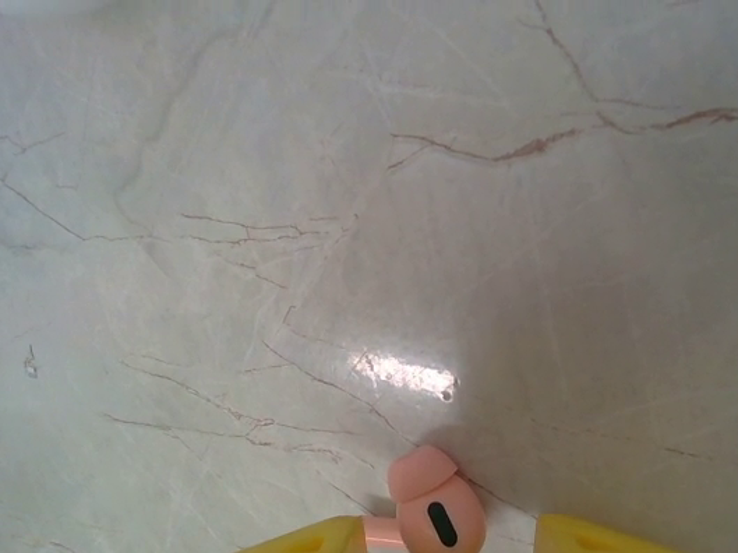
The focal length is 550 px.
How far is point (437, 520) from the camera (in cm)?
9.5
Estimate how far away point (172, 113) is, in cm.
10.7
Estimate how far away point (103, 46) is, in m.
0.109
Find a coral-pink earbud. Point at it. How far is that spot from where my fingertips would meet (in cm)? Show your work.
Where the fingertips would meet: at (448, 544), depth ≈ 9.3 cm
Coral-pink earbud: at (438, 524), depth ≈ 9.5 cm
Forward = object depth - fingertip depth = 9.5 - 9.3 = 0.2 cm
Right of the fingertips ≈ -0.2 cm
Down from the fingertips ≈ -0.3 cm
Total distance = √(forward² + right² + down²) = √(0.2² + (-0.2)² + (-0.3)²) = 0.4 cm
